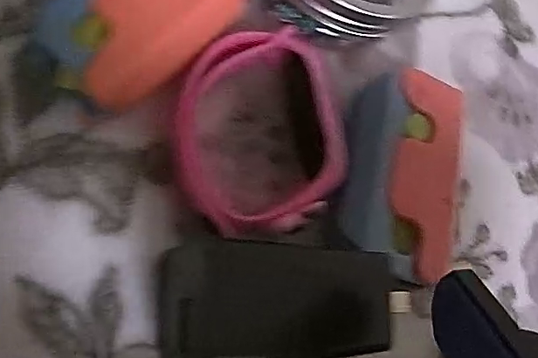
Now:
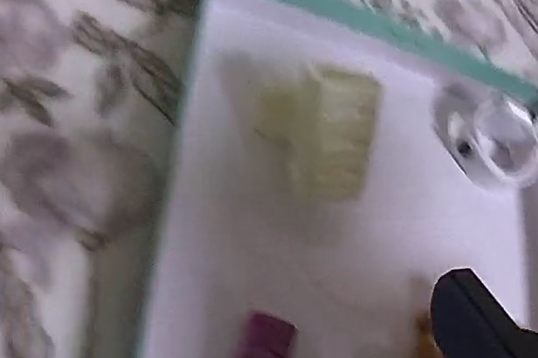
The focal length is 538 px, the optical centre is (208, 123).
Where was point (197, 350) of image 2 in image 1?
out of view
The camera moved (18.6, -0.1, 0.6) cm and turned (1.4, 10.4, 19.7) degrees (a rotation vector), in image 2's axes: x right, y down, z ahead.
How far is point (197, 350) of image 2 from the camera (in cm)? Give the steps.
Same point in image 1: out of view, so can't triangulate
Depth ≈ 19.2 cm
